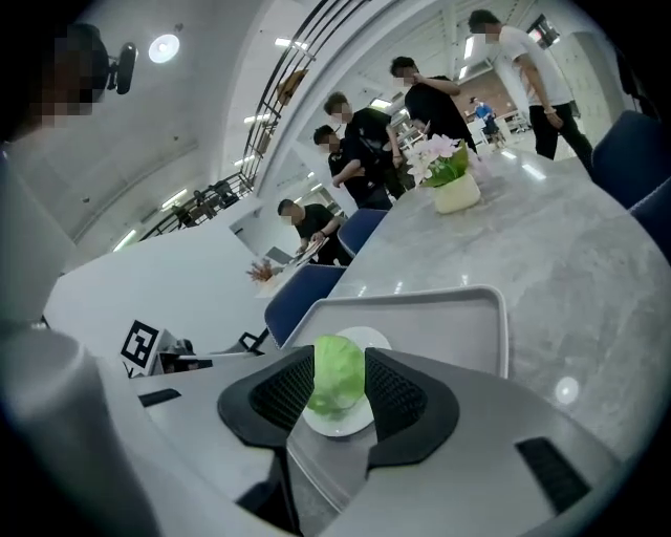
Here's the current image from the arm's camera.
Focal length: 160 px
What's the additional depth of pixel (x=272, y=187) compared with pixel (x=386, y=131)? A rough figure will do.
approximately 2.9 meters
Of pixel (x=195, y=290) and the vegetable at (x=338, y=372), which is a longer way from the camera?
pixel (x=195, y=290)
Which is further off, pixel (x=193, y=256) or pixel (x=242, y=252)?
pixel (x=242, y=252)
